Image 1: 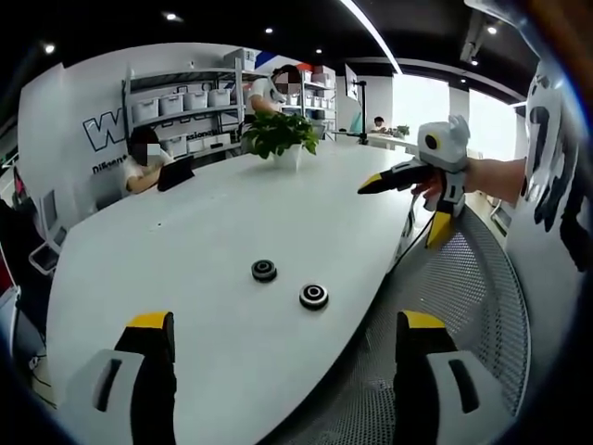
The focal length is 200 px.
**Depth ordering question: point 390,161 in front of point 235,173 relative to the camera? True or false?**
False

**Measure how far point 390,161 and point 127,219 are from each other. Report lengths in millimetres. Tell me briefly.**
Straight-line distance, point 390,161 to point 127,219: 1463 millimetres.

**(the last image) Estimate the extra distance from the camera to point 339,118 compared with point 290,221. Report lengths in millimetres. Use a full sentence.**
The offset in depth of point 339,118 relative to point 290,221 is 4326 millimetres.

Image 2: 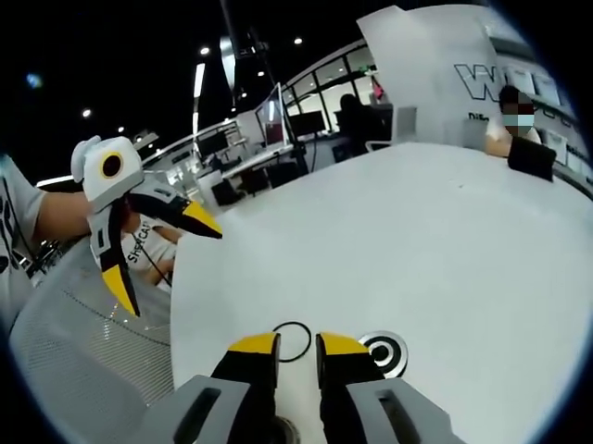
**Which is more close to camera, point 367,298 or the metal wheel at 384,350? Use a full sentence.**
Out of point 367,298 and the metal wheel at 384,350, closest to the camera is the metal wheel at 384,350.

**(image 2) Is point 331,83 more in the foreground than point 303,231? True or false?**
False

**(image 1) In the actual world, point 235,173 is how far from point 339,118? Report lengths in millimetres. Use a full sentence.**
Measured point to point, point 235,173 and point 339,118 are 5048 millimetres apart.

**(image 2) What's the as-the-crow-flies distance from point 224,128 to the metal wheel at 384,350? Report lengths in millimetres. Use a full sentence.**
The segment joining point 224,128 and the metal wheel at 384,350 has a length of 5065 millimetres.

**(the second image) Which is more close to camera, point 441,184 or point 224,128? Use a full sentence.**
Between point 441,184 and point 224,128, the lens is nearest to point 441,184.

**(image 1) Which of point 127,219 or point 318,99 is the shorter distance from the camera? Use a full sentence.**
Between point 127,219 and point 318,99, the one that comes first in depth is point 127,219.

